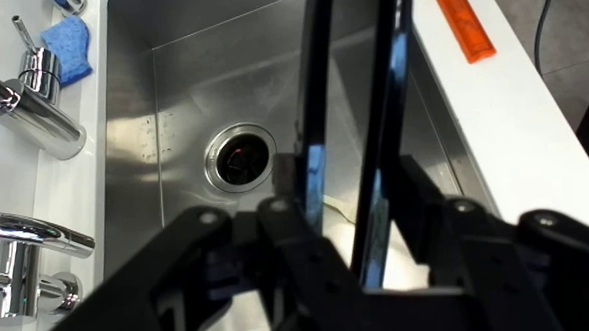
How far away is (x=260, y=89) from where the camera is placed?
788mm

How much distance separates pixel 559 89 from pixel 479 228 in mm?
1413

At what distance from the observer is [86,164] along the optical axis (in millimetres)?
586

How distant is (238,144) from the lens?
75.5 centimetres

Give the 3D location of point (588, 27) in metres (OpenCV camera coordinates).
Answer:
(0.825, -0.393, 1.393)

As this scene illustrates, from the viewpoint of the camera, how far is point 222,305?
12.3 centimetres

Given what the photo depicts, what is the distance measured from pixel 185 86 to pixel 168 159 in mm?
145

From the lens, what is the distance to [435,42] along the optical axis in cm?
52.0

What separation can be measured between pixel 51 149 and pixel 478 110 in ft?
1.630

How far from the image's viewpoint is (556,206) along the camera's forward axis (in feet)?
1.374

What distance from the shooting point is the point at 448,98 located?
489 mm

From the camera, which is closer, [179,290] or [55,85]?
[179,290]

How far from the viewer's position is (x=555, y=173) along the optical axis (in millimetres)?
430

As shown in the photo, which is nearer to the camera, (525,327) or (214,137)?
(525,327)

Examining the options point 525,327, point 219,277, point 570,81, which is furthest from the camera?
point 570,81

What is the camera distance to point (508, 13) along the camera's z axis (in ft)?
4.803

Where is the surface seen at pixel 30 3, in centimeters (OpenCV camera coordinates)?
(-40.1, -24.6, 67.9)

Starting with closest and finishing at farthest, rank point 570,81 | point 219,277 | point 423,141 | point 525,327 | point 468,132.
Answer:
point 525,327
point 219,277
point 468,132
point 423,141
point 570,81

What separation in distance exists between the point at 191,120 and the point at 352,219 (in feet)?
1.092

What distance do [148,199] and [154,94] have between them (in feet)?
0.757

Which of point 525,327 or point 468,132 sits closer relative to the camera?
point 525,327

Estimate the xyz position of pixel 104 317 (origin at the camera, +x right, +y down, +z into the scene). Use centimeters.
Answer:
(-3.5, 2.8, 8.5)

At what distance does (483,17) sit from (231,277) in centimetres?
48.7
